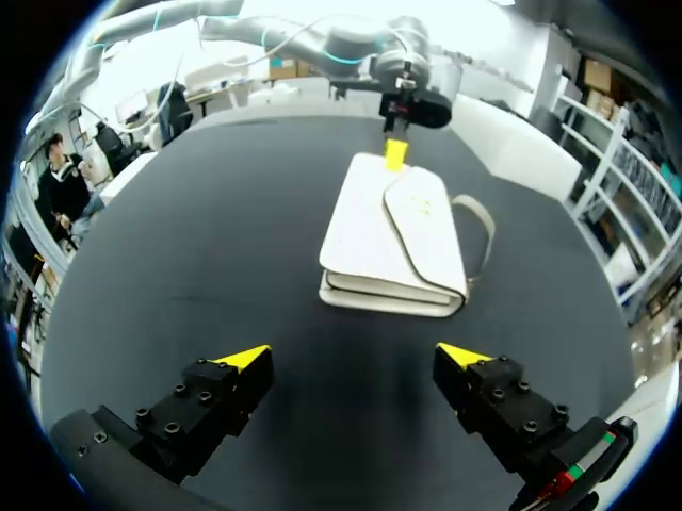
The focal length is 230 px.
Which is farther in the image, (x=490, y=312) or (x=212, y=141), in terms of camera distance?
(x=212, y=141)

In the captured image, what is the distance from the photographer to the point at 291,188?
329 mm

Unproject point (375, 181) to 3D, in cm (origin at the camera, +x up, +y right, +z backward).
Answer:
(9.8, 2.7, -25.4)

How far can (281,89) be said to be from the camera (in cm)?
175.3

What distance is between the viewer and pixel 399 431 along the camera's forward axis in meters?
0.147

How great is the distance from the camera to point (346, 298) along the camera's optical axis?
8.11 inches

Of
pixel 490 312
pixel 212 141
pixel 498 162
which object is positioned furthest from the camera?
pixel 212 141

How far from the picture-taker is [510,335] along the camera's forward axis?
0.205 meters

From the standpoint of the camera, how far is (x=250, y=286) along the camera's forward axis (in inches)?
8.69

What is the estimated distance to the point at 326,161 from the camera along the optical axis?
391mm

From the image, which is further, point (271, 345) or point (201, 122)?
point (201, 122)

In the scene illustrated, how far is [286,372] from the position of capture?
0.173 m

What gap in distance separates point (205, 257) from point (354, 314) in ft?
0.638

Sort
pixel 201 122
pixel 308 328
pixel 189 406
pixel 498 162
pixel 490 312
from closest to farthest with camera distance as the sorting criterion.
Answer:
1. pixel 189 406
2. pixel 308 328
3. pixel 490 312
4. pixel 498 162
5. pixel 201 122

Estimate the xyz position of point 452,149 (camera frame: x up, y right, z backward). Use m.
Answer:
(0.307, 0.266, -0.505)

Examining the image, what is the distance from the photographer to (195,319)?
0.190 metres

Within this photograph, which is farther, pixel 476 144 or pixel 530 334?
pixel 476 144

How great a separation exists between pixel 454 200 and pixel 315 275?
10.46 inches

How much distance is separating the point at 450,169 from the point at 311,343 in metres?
0.434

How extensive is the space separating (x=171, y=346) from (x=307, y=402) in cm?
15.3

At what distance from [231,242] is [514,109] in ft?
10.618

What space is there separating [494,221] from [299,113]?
2.171 feet

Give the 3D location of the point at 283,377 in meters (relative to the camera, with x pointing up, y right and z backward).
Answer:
(-0.096, -0.058, -0.170)
